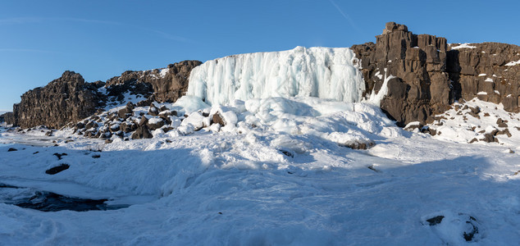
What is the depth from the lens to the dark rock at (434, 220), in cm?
528.9
